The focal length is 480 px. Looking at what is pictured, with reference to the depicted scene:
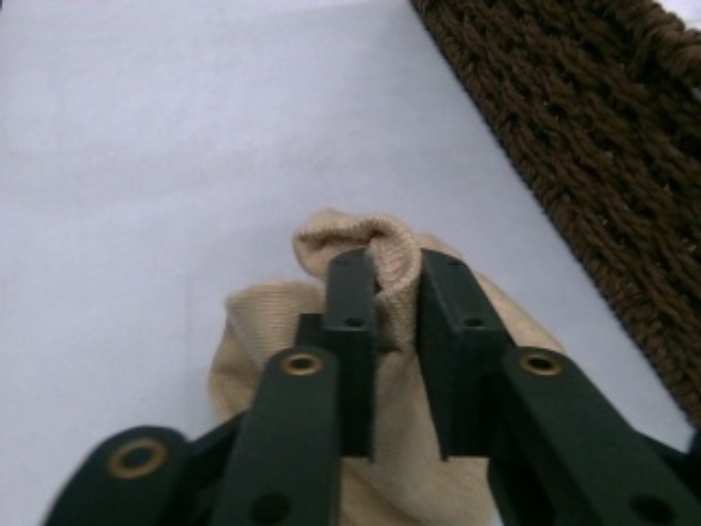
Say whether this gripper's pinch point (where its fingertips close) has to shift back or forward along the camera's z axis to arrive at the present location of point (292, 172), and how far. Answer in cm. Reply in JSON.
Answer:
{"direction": "forward", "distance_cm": 7.0}

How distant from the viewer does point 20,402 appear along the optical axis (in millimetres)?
134

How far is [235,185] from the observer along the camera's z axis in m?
0.179

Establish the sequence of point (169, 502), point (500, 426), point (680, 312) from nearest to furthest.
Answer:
point (169, 502) → point (500, 426) → point (680, 312)

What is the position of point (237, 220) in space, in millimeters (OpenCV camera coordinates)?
(-41, -15, 171)

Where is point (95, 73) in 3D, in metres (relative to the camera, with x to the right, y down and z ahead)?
(-0.113, -0.084, 0.208)

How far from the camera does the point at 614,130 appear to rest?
0.467 feet

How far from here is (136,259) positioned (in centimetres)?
16.0

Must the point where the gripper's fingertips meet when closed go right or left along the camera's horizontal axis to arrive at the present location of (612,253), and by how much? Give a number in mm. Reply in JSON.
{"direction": "right", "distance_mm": 76}

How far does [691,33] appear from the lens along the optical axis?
115 millimetres

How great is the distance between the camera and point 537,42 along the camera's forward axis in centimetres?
16.3

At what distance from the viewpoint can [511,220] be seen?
177 mm

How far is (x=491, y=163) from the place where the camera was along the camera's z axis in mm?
192

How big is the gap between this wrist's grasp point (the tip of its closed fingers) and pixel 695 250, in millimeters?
86

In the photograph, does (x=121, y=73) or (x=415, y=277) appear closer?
(x=415, y=277)

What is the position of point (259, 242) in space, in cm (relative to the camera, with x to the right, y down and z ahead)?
(-3.2, -0.7, 16.6)

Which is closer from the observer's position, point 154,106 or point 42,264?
point 42,264

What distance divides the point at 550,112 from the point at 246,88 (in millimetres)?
125

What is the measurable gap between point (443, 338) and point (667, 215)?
0.093 m

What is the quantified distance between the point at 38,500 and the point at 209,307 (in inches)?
2.63

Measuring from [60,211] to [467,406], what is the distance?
0.522ft

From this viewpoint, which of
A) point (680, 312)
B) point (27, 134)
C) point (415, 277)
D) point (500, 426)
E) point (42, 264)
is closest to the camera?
point (500, 426)

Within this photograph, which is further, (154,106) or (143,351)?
(154,106)

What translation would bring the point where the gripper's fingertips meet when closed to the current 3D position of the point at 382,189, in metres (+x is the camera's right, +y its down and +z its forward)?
(0.004, -0.035, 0.068)

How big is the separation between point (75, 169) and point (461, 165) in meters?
0.149

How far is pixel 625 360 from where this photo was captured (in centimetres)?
15.1

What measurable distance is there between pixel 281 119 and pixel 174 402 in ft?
0.395
